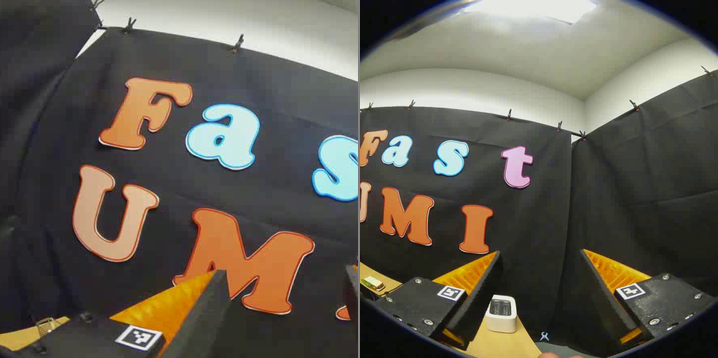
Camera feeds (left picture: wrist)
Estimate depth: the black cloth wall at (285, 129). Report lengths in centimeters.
Roughly 64.8 cm from the viewpoint.
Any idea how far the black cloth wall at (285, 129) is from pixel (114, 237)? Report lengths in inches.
It comes to 24.1 in.
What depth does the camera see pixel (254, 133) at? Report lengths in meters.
0.669 m from the camera.
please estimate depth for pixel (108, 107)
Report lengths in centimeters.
83.6 cm from the camera.
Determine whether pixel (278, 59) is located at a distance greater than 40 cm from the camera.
yes
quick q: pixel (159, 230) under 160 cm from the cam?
yes
